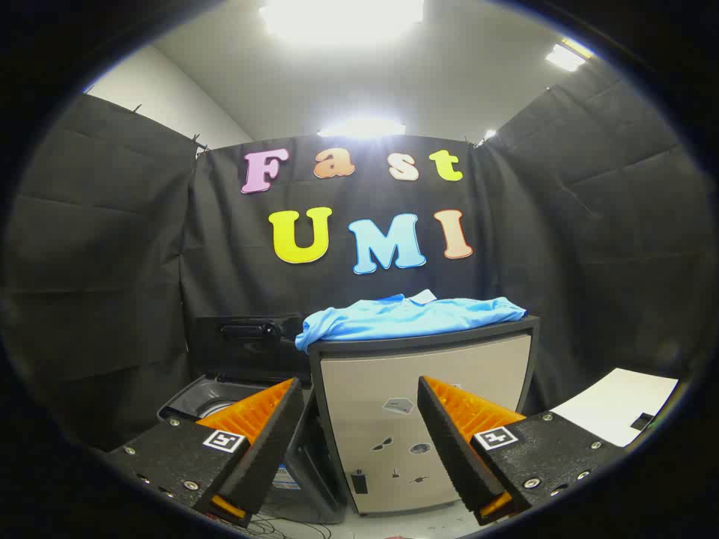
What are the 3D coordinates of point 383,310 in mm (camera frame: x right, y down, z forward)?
(48, 91, 473)

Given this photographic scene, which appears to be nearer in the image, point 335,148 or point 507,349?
point 507,349

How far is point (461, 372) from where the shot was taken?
1.122ft

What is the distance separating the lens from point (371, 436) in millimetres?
352

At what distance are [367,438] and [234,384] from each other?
0.444 metres

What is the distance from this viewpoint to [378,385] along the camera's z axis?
13.76 inches

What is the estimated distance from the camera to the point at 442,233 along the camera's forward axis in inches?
46.55

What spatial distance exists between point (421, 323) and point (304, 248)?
91.2 cm

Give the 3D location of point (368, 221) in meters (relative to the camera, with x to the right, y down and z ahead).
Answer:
(0.042, -0.275, 1.213)

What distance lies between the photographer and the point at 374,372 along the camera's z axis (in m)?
0.349

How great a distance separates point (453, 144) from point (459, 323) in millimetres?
1473

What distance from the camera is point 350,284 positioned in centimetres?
116.9

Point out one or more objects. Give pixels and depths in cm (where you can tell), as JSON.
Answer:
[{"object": "light blue shirt", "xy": [403, 317], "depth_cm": 41.8}, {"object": "dark washing machine", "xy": [208, 395], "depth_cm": 52.9}, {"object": "white sheet", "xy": [616, 404]}, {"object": "grey-beige cabinet", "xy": [378, 377], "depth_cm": 34.9}]

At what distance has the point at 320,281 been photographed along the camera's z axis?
1167 millimetres

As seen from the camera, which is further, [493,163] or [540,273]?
[493,163]

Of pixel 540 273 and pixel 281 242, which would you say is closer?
pixel 540 273

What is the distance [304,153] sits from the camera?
1260mm

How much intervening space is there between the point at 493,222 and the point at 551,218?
0.372m
